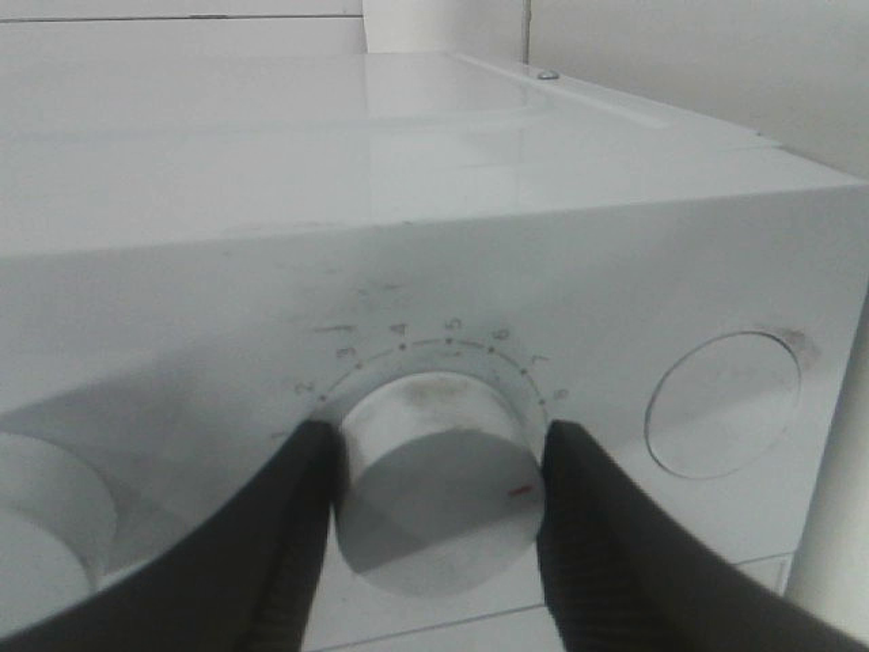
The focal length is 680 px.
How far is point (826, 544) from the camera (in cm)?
17.4
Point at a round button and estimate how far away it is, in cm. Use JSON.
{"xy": [723, 406], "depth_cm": 13.4}
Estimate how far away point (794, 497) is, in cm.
15.0
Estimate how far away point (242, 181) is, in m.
0.125
